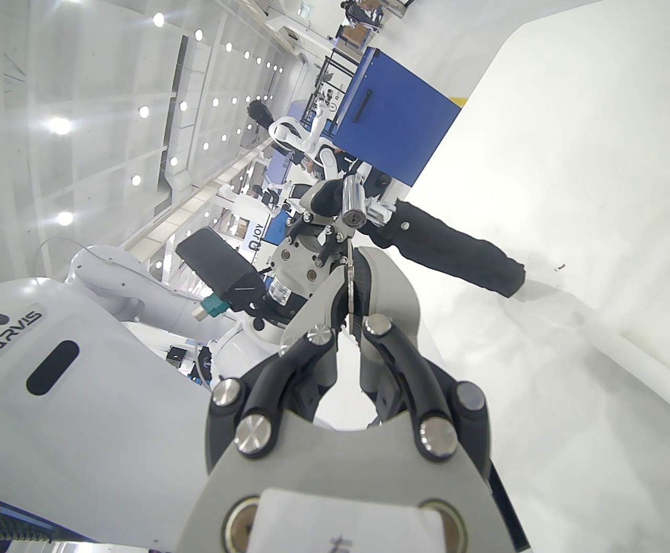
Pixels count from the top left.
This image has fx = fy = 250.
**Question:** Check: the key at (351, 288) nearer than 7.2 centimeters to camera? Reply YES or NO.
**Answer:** NO.

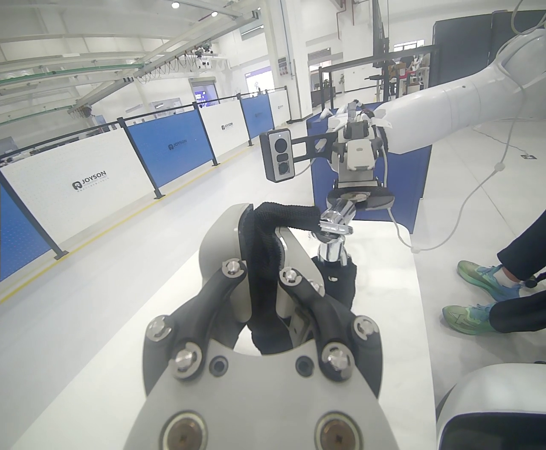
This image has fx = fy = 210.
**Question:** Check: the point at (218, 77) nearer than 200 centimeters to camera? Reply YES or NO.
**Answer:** NO.

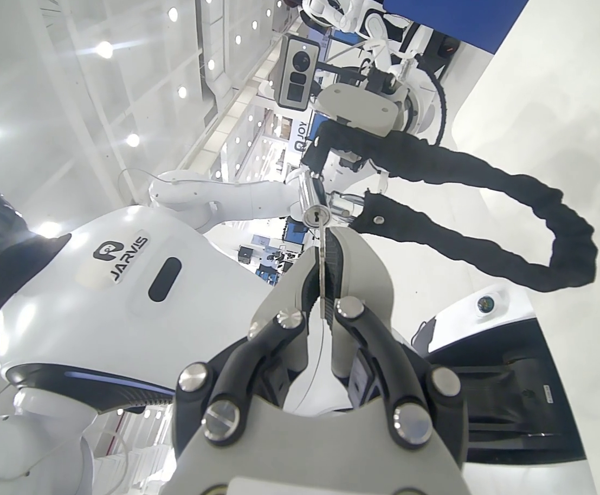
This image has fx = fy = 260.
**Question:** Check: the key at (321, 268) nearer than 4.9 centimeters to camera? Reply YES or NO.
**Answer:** NO.

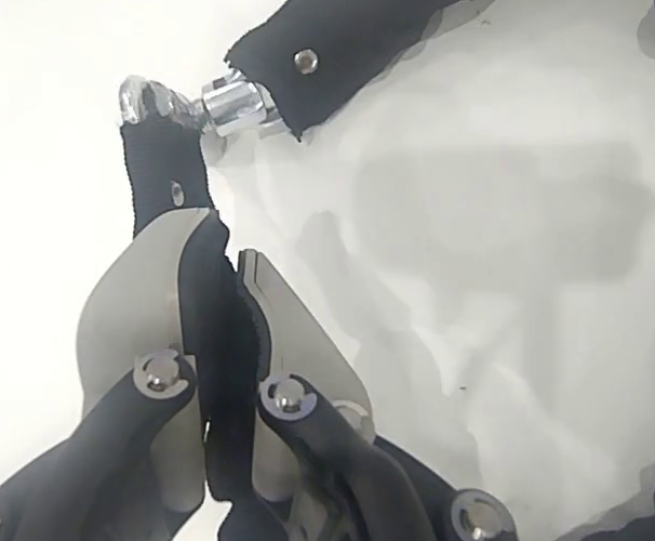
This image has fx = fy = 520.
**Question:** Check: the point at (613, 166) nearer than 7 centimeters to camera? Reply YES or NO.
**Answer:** NO.

